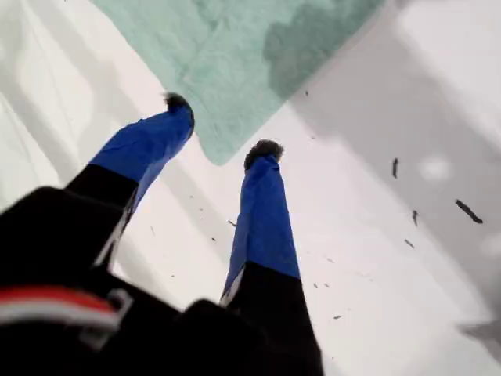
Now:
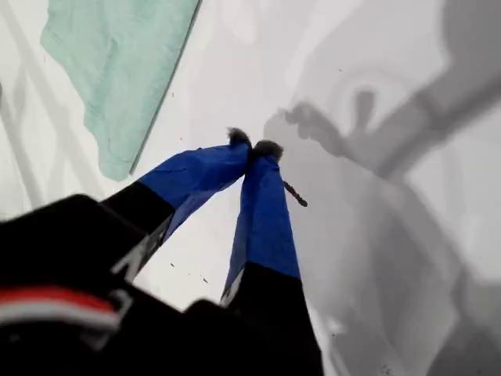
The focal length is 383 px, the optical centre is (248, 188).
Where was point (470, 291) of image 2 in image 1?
out of view
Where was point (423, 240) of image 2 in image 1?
out of view
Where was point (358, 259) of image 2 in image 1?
out of view
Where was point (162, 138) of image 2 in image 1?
[290, 132]
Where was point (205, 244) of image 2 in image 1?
[341, 235]
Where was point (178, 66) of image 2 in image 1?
[325, 65]
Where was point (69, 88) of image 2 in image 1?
[131, 55]
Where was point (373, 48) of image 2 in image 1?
out of view
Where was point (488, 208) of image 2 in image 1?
out of view
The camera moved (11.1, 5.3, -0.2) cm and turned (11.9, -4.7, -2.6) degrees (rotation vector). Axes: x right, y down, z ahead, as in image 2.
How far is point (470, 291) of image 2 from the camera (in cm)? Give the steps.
Same point in image 1: out of view, so can't triangulate
Depth ≈ 14.2 cm
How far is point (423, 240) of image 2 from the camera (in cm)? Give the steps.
Same point in image 1: out of view, so can't triangulate
Depth ≈ 14.9 cm
